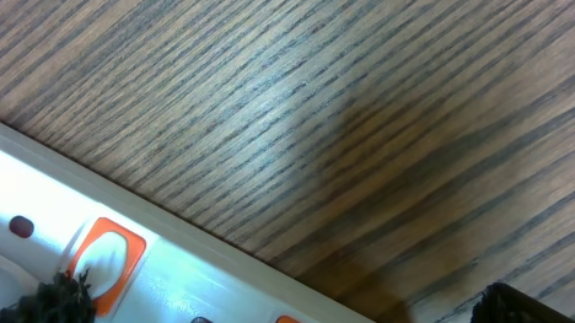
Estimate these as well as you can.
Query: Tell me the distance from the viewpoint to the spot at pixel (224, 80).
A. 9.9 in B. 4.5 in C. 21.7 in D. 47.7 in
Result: B.
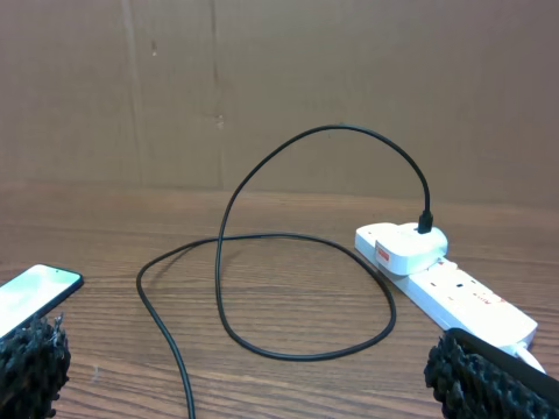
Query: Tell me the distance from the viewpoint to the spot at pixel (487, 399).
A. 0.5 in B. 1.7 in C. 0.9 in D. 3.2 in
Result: D.
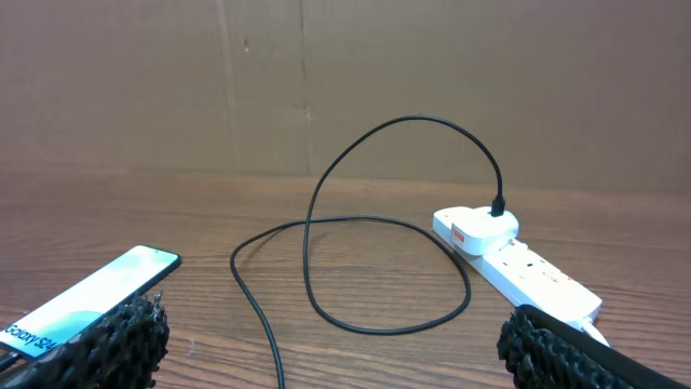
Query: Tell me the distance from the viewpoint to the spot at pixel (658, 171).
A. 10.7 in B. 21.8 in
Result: B.
